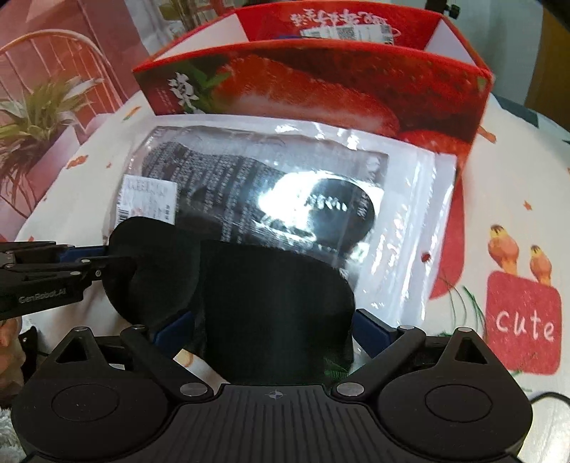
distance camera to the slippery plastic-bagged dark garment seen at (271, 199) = 0.177 metres
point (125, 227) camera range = 0.206 metres
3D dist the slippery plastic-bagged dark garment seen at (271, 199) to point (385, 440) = 0.156 metres
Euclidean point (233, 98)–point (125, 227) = 0.143 metres
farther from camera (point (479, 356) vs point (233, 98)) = Point (233, 98)
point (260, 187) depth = 0.180 metres
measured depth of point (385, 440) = 0.042 metres
